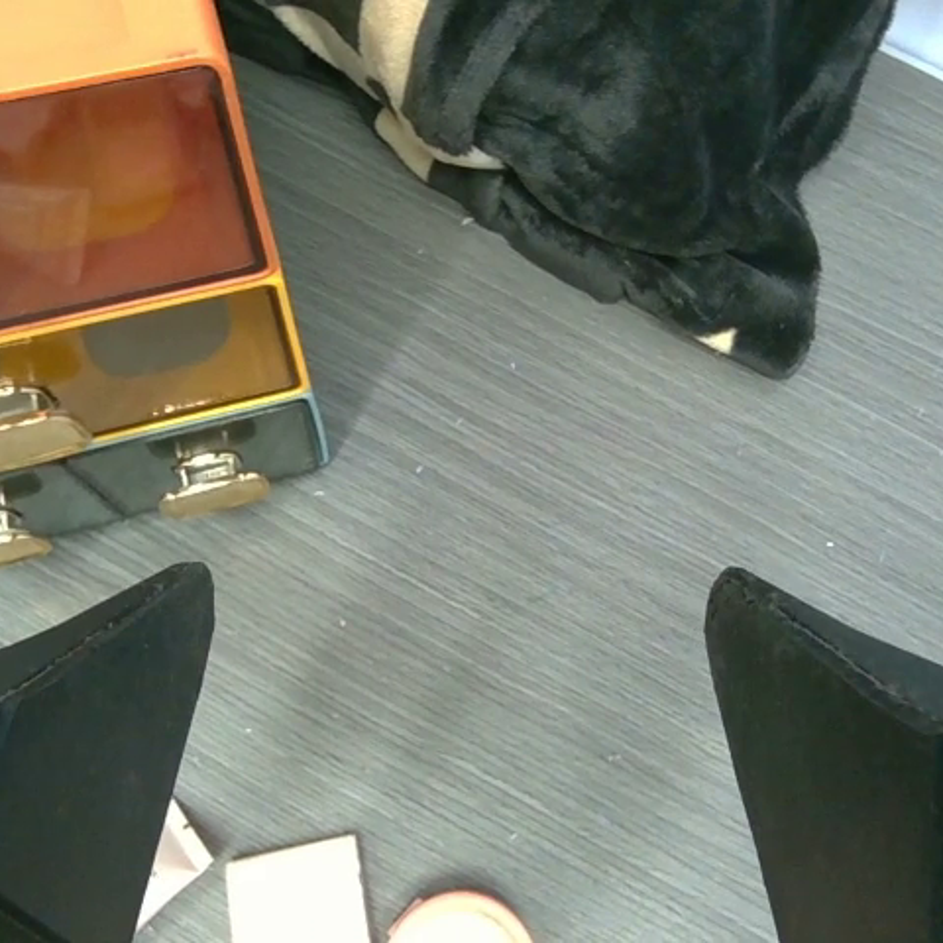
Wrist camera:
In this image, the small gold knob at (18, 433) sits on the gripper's left.
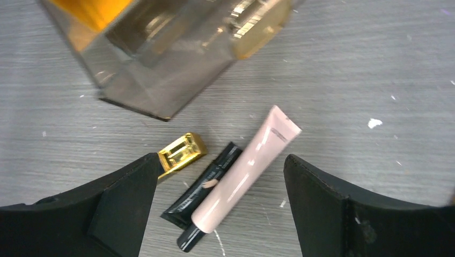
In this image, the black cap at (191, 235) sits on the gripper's left.
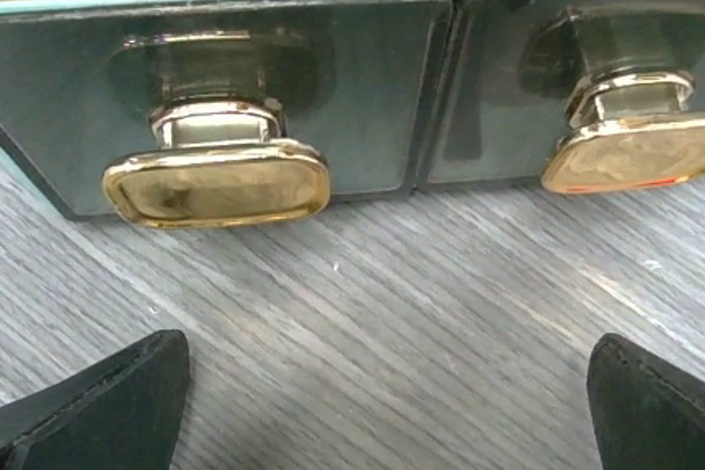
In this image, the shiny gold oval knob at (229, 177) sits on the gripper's left.
